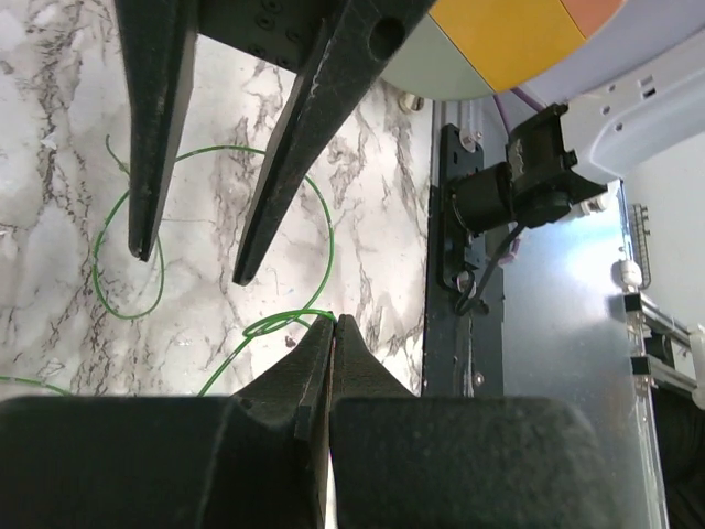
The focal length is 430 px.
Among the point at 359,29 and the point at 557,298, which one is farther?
the point at 557,298

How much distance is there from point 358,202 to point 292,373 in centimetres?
30.5

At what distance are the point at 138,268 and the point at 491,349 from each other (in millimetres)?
358

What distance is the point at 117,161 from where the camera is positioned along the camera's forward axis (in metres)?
0.258

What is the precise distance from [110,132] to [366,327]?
0.748 ft

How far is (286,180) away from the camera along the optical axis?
0.116 meters

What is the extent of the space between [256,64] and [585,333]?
0.567 m

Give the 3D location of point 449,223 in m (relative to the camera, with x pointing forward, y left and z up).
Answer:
(0.454, -0.098, 0.049)

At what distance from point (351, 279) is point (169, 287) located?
148mm

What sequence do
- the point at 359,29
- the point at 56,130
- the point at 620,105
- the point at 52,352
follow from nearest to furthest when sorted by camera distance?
the point at 359,29 < the point at 52,352 < the point at 56,130 < the point at 620,105

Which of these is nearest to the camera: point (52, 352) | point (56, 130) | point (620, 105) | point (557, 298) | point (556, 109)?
point (52, 352)

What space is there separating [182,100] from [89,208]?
0.554ft

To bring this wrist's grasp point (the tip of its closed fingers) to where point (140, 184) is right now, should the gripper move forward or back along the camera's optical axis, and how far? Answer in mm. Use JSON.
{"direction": "back", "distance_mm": 39}

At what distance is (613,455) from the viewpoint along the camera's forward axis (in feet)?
1.996

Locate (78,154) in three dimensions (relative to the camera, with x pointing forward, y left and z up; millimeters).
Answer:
(245, 159, 66)

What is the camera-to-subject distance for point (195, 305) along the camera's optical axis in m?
0.271

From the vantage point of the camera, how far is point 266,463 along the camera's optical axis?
49 mm

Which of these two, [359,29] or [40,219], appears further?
[40,219]

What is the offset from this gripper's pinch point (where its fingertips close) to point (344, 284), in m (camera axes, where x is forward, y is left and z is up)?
(0.205, 0.003, 0.007)

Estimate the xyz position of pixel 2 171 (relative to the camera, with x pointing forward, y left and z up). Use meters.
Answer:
(0.221, 0.183, 0.051)

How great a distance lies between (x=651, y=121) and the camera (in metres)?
0.301

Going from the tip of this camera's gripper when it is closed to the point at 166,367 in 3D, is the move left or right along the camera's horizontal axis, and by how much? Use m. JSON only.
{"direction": "left", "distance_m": 0.105}

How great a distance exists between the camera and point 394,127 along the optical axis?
443 mm

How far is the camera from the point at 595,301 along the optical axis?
0.677m

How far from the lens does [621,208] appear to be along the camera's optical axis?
0.861 meters

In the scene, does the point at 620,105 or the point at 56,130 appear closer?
the point at 56,130

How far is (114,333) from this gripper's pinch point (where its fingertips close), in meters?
0.157
